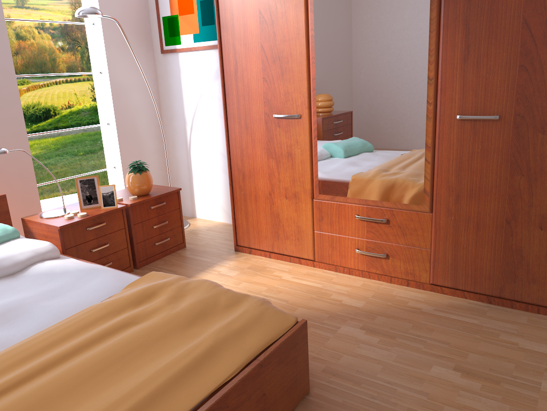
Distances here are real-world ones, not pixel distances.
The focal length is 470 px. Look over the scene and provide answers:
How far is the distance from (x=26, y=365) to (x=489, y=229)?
1.97 metres

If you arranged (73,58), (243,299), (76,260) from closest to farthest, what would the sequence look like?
(243,299), (76,260), (73,58)

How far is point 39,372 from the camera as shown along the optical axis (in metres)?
1.40

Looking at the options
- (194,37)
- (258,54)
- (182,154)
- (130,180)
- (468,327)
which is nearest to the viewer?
(468,327)

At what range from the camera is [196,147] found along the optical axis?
3788mm

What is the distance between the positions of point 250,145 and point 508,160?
56.4 inches

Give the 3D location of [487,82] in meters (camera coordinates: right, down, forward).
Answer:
(0.94, -0.54, 2.08)

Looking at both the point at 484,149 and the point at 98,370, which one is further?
the point at 484,149

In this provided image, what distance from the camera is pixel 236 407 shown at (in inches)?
54.3

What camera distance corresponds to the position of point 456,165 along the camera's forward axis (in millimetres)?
2245

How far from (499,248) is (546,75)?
789 millimetres

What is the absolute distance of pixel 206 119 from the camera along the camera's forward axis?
3651 millimetres

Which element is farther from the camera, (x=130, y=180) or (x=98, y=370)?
(x=130, y=180)

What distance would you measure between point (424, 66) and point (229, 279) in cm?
155

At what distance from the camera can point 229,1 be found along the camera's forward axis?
8.93 ft

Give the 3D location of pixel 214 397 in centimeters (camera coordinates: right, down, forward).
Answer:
(-16, 53, 131)

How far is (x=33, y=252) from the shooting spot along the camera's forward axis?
229cm

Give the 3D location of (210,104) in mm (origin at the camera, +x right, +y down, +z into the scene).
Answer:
(-476, -767, 3591)

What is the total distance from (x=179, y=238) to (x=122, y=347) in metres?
1.79

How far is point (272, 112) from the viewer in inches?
108

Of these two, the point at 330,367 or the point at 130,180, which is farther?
the point at 130,180

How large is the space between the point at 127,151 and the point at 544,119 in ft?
9.28

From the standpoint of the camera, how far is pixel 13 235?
7.86ft
